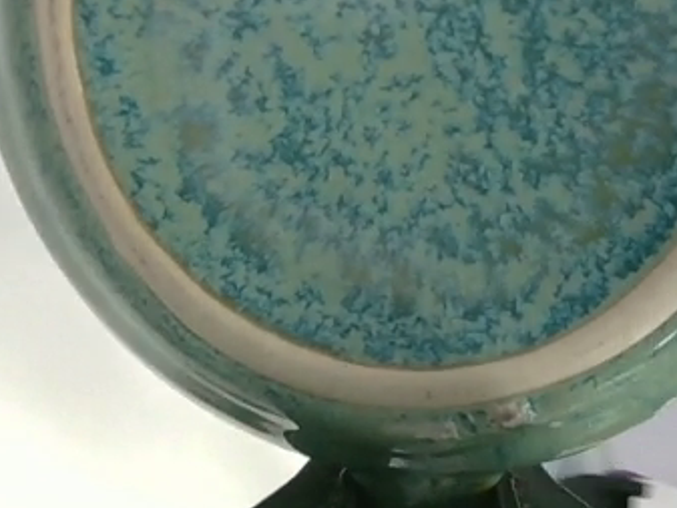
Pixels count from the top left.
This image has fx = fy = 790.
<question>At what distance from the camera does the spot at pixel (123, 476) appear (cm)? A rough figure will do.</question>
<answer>Somewhere near 40 centimeters.</answer>
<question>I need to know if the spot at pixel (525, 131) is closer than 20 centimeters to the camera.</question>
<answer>yes</answer>
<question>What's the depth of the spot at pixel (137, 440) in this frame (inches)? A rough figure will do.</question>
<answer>It's 16 inches away.</answer>
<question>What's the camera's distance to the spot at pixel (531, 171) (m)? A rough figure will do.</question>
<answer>Close to 0.09 meters.</answer>
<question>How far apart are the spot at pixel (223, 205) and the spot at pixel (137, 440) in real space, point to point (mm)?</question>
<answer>Close to 348 millimeters.</answer>
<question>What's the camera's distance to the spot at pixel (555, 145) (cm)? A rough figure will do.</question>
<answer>The camera is 9 centimeters from the spot at pixel (555, 145).</answer>
